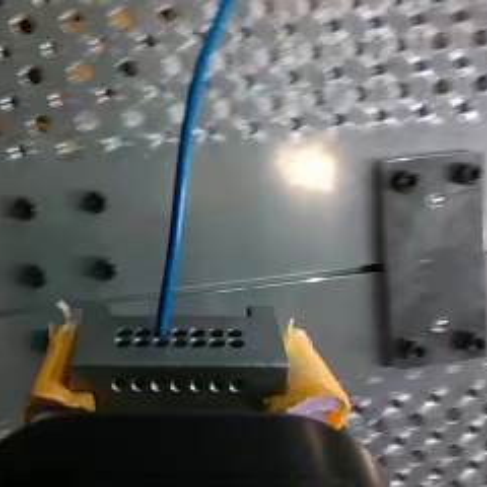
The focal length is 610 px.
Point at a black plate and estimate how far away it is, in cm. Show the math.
Position in the image: (435, 260)
Endpoints: (428, 153), (431, 364)
Apparent size = sqrt((431 - 428)^2 + (364 - 153)^2) = 211 px
Real size ≈ 10.0 cm
Distance from the camera = focal length * real size / apparent size = 610 * 10.0 / 211 = 28.9 cm
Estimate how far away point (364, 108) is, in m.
0.275
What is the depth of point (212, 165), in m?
0.270
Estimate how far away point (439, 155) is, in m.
0.279
